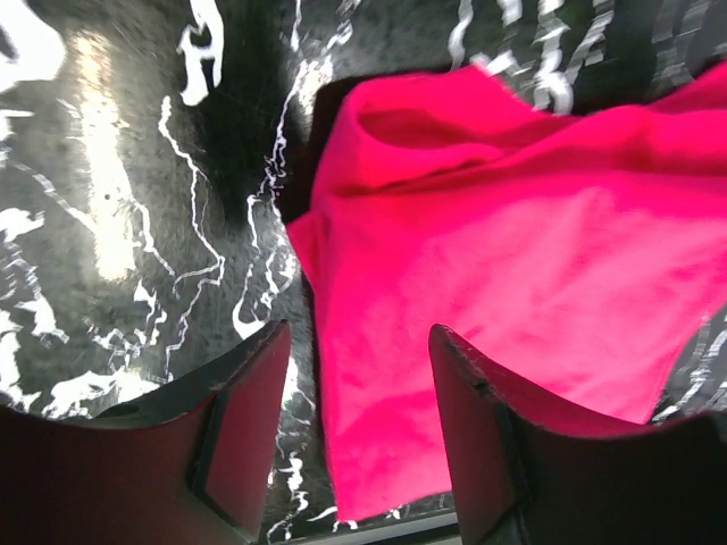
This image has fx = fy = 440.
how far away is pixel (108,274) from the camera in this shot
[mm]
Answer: 170
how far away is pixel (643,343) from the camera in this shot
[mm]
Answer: 261
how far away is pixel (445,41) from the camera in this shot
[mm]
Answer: 164
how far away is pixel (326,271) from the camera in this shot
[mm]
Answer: 171
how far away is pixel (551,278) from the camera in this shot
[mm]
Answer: 206
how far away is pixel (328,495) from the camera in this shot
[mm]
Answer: 286
